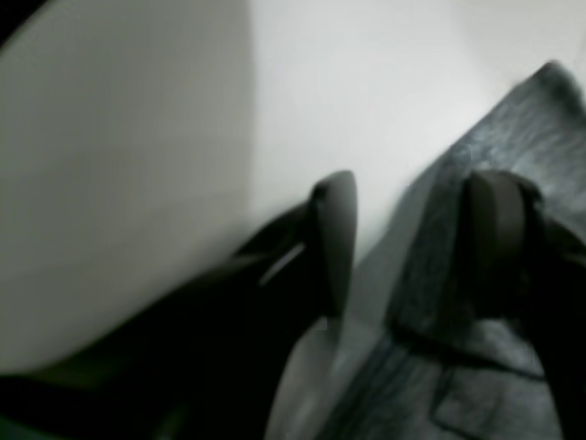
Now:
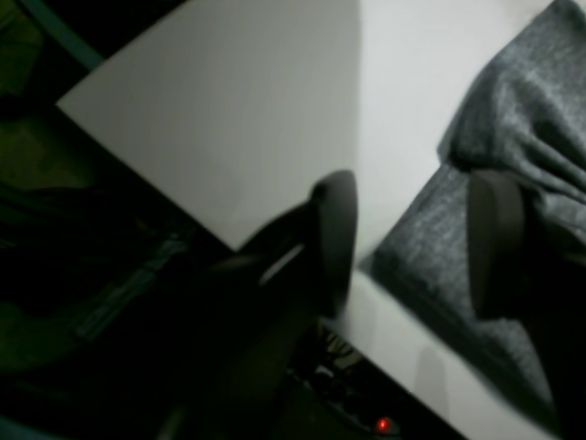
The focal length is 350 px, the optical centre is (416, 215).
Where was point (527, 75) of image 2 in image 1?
hidden
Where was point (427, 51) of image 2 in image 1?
[357, 145]
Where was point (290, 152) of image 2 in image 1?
hidden
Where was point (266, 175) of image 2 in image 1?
hidden
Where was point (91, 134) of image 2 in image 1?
out of view
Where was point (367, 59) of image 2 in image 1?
[257, 162]
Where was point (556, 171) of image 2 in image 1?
hidden
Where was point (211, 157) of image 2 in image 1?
out of view
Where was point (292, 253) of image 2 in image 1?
on the gripper
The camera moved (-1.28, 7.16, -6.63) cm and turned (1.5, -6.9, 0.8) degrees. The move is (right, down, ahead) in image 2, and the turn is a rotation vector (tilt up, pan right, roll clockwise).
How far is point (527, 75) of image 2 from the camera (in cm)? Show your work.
In image 1: hidden, so can't triangulate
Estimated depth ≈ 19.9 cm
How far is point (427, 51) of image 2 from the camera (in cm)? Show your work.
In image 1: (357, 145)
Lens distortion: small
With the camera's turn undone = (357, 145) rotated by (-1.5, 6.9, -0.8) degrees = (399, 156)
Parallax in y = 156 - 51 = 105 px
Pixels from centre = 156 - 215 = -59 px
Depth = (focal length × move down - pixels from centre × move ahead) / parallax = (350 × 7.16 - (-59) × (-6.63)) / 105 = (2506 - 391.17) / 105 = 2114.83 / 105 = 20.1 cm
